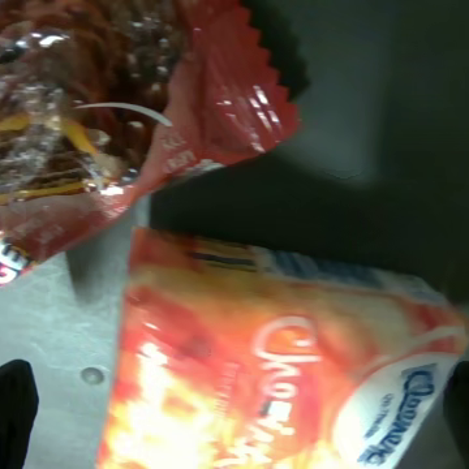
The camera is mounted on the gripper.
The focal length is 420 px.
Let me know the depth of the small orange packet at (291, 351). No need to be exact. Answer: about 8 centimeters
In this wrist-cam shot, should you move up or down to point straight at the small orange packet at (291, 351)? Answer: up
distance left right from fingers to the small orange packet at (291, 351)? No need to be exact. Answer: 1 centimeter right
